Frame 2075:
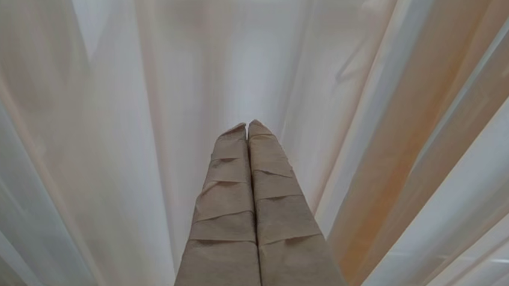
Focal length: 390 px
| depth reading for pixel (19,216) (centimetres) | 79.7 |
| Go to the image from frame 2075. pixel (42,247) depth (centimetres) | 88.1 |
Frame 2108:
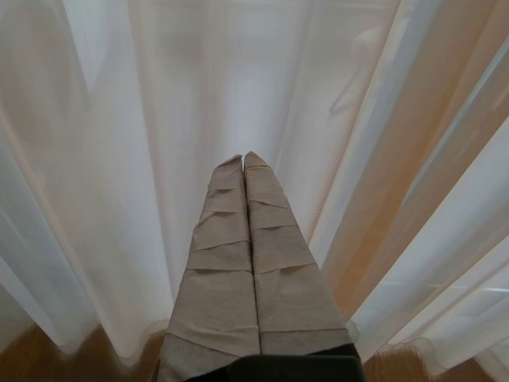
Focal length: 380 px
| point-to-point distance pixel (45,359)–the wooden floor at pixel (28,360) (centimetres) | 4.9 |
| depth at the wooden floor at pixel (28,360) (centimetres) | 102.4 |
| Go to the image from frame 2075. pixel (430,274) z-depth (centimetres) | 83.9 |
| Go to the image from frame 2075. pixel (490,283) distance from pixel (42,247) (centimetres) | 105.7 |
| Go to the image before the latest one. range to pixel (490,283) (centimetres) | 93.3 |
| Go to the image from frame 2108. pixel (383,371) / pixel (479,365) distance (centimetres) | 28.0 |
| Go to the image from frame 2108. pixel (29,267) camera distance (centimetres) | 84.8 |
